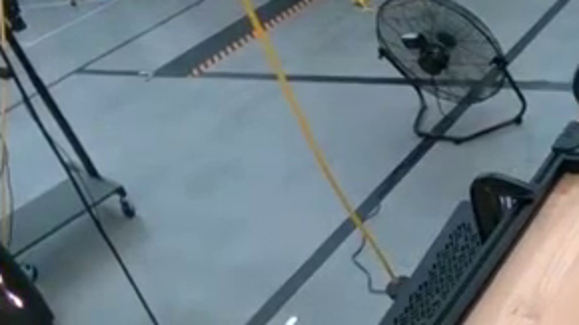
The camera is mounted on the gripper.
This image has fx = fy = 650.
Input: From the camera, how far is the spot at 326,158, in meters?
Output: 2.81 m
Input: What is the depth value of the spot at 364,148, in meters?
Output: 2.77 m
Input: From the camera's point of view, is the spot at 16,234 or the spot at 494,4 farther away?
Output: the spot at 494,4
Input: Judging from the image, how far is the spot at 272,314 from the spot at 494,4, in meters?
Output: 2.51 m
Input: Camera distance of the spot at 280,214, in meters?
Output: 2.55 m
